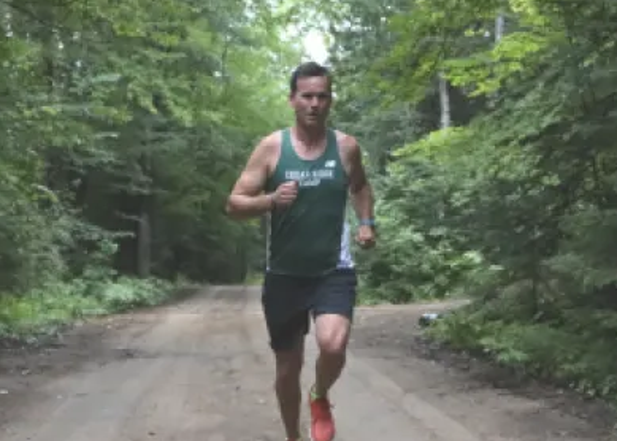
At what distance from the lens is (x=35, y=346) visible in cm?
1272

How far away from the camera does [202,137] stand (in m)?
30.1

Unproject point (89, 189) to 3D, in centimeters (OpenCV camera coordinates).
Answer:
(-666, -94, 2845)

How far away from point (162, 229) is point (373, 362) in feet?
77.3

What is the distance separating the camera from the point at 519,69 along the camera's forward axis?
37.8 feet

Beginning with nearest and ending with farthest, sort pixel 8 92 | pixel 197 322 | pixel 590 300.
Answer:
pixel 590 300 → pixel 8 92 → pixel 197 322

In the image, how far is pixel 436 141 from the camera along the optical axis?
1422 cm

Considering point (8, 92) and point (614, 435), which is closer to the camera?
point (614, 435)

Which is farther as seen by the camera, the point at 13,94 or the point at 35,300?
the point at 35,300

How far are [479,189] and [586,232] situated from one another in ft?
12.5

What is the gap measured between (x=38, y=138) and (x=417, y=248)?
54.6 feet

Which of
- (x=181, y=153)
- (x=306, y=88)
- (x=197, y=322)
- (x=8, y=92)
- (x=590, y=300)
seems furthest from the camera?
(x=181, y=153)

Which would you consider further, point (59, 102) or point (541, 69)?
point (59, 102)

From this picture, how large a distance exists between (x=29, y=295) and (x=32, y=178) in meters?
4.11

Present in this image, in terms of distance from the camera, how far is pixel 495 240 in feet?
34.0

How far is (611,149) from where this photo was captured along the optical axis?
7.47 m

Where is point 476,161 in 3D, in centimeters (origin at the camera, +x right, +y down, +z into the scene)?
(220, -77, 1260)

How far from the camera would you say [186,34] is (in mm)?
20404

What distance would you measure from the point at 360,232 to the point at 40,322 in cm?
1141

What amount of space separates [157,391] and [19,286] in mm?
8900

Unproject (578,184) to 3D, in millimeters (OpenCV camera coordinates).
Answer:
(2517, -328, 9009)

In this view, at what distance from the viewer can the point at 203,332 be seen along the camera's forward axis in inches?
590

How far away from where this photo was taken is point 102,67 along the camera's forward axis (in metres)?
13.1
